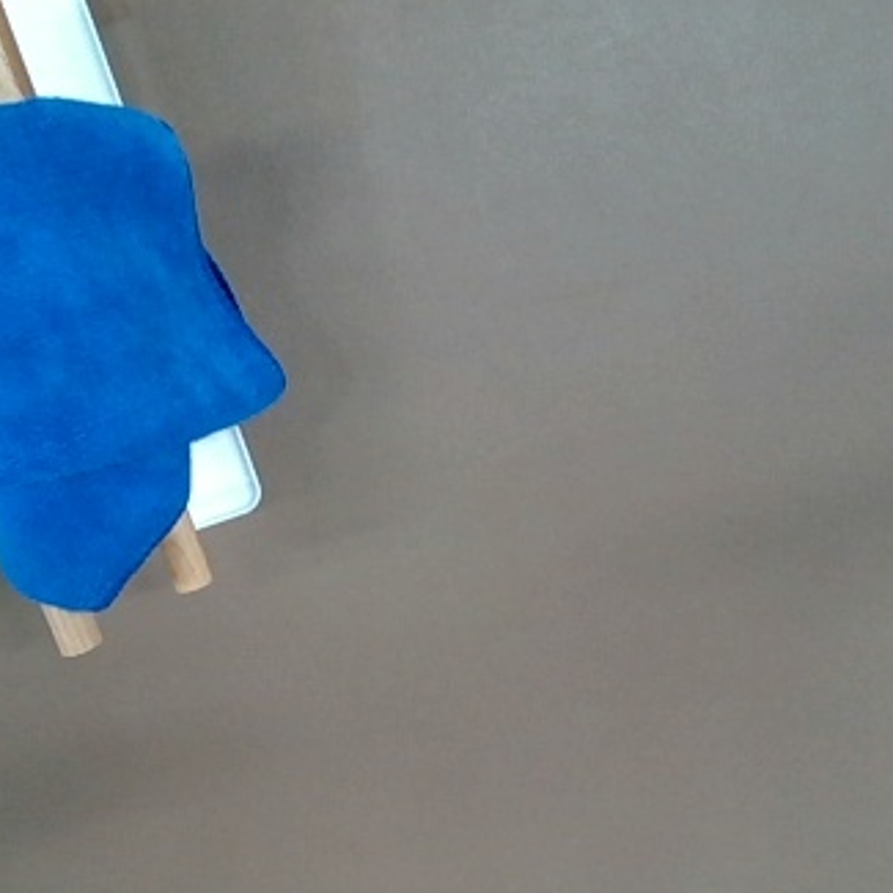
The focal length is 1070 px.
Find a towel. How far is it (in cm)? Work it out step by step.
Position in the image: (20, 328)
Endpoints: (8, 579), (67, 99)
Apparent span = √((67 − 8)² + (579 − 99)²) = 484 px
Actual span ≈ 15.7 cm
Distance from the camera = focal length × actual span ÷ apparent span = 1070 × 15.7 ÷ 484 = 34.7 cm
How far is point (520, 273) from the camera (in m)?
0.485
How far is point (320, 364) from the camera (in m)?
0.482
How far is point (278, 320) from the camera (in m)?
0.475
